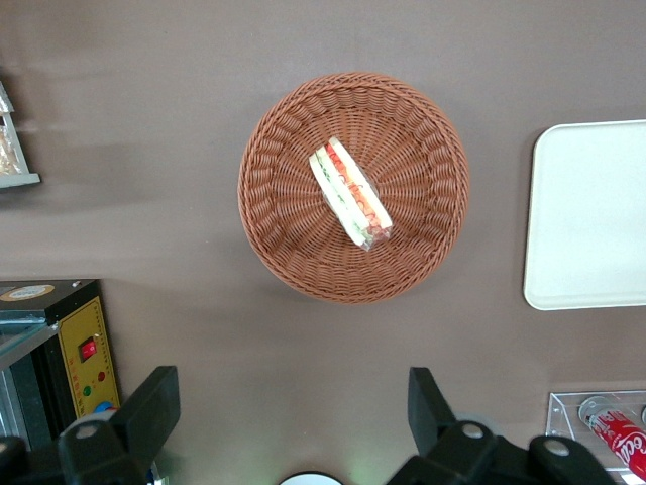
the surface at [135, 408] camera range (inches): 4.6
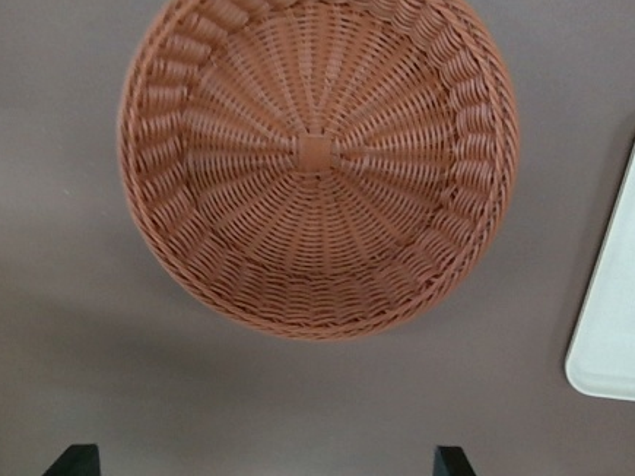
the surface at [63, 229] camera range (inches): 19.9
